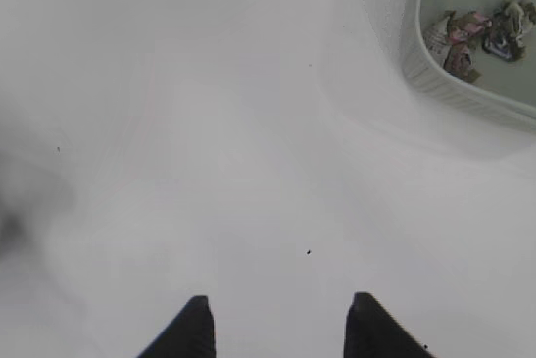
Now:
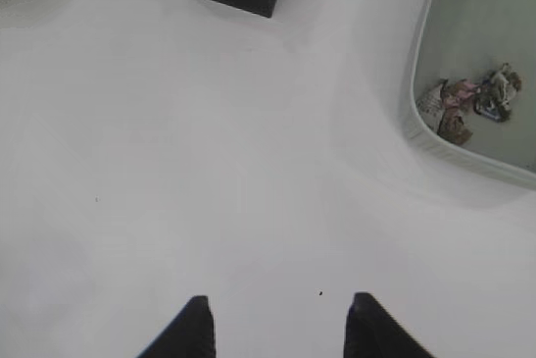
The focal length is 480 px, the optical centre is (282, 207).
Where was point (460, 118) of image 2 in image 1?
[467, 55]
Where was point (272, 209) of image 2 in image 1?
[257, 160]
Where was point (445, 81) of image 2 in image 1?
[452, 13]
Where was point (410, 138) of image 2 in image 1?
[410, 79]
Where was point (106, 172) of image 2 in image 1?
[68, 118]
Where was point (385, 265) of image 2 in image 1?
[380, 221]
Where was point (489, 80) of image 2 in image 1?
[502, 12]
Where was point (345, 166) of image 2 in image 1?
[337, 111]
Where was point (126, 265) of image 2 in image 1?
[96, 222]
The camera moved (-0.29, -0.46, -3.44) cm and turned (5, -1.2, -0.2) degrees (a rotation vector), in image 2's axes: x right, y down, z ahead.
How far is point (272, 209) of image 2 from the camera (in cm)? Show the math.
In image 1: (257, 160)
Lens distortion: small
Without the rotation = (257, 160) rotated by (-5, 1.2, 0.2) degrees = (267, 202)
Shift in y = 202 − 209 = -7 px, too small to triangulate
Depth ≈ 36.7 cm
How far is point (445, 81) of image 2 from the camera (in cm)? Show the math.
In image 1: (452, 13)
Lens distortion: small
Without the rotation = (452, 13) rotated by (-5, 1.2, 0.2) degrees = (459, 60)
Shift in y = 60 − 81 = -21 px
Pixels from centre = 60 − 207 = -147 px
Depth = (focal length × move down − pixels from centre × move ahead) / shift = (480 × (-0.46) − (-147) × (-3.44)) / (-21) = (-220.8 − 505.68) / (-21) = -726.48 / (-21) = 34.6 cm
